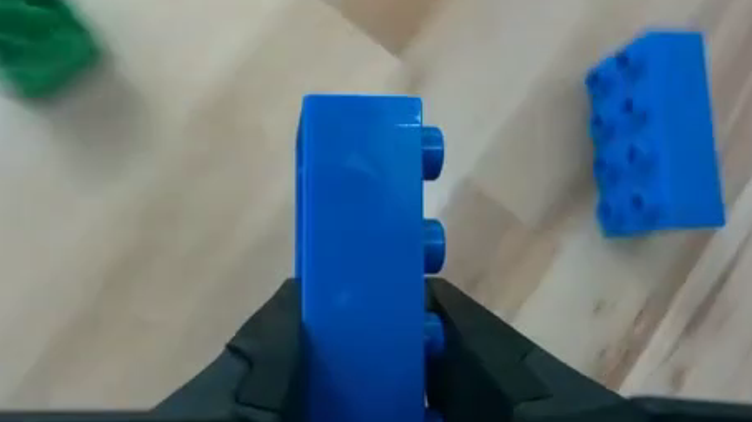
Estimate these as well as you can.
The blue block at [648, 85] from the green block at [33, 38], distance? Answer in a sentence.
The Euclidean distance from the blue block at [648, 85] to the green block at [33, 38] measures 19.6 cm.
Please estimate the real-world length of the blue block at [648, 85], taking its longest visible dimension. Answer in a sentence.
Tip to tip, the blue block at [648, 85] measures about 6.4 cm.
